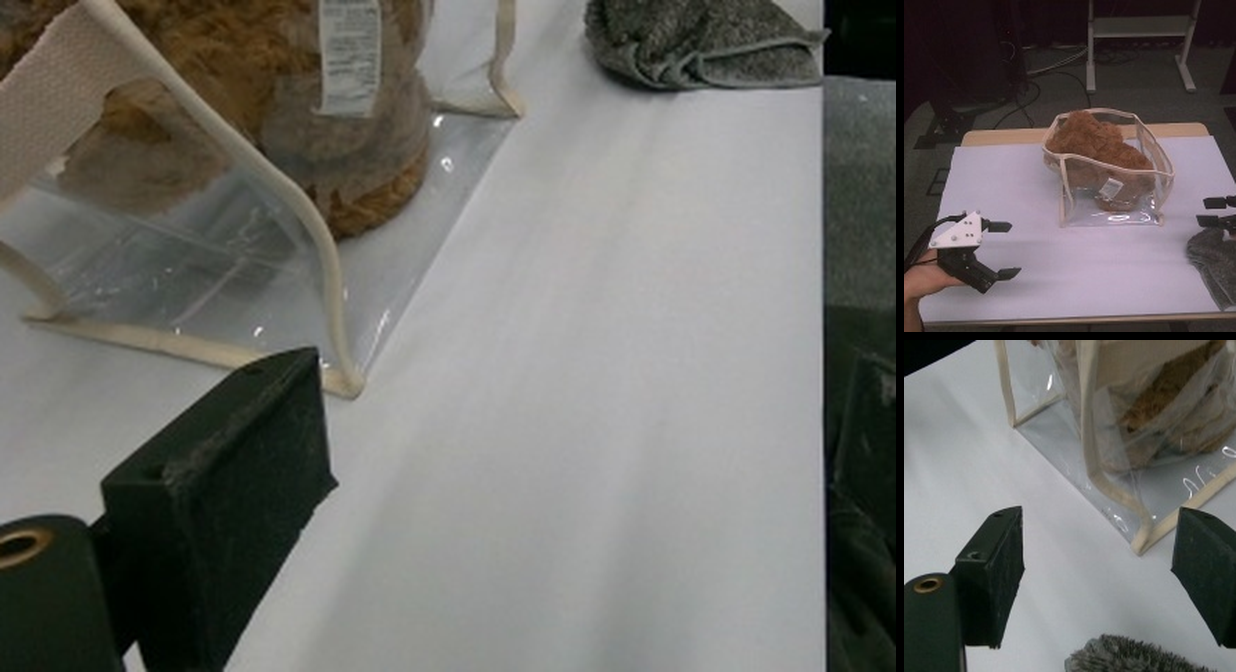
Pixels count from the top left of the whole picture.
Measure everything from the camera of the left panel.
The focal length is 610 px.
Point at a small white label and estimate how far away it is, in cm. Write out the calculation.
Pixel: (350, 51)
Opposite edges: (325, 57), (380, 58)
Size in the image = √((380 − 325)² + (58 − 57)²) = 55 px
Real size ≈ 2.3 cm
Depth = focal length × real size ÷ size in the image = 610 × 2.3 ÷ 55 = 25.5 cm
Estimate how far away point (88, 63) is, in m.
0.19
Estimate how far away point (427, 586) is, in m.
0.23
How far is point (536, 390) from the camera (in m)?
0.28
